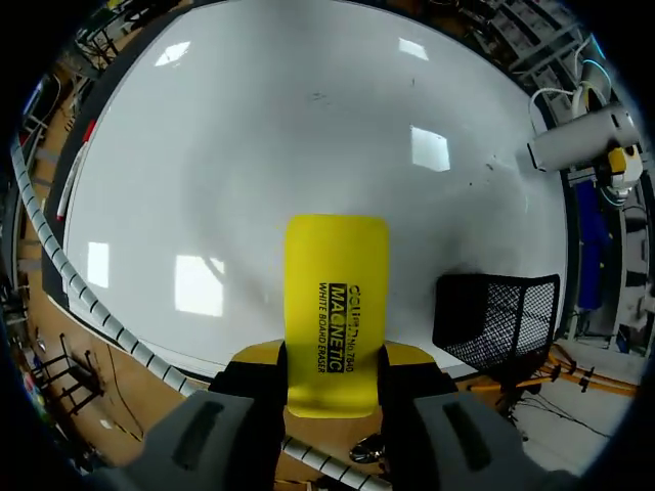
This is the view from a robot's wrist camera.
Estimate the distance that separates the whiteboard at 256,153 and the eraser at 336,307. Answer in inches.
5.8 inches

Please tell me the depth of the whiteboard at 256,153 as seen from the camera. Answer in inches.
6.4 inches

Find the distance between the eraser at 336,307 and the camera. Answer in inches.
3.5 inches

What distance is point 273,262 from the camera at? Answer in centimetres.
16.3 centimetres

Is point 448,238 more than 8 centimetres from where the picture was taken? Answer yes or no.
yes

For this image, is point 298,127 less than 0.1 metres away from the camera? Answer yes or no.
no

